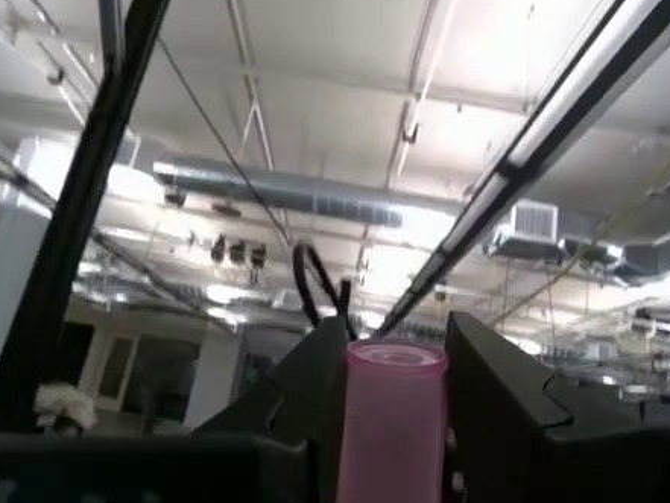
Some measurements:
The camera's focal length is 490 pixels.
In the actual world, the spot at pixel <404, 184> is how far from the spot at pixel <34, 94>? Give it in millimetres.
2442mm
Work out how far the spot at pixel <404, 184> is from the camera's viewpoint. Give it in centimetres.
335.3cm
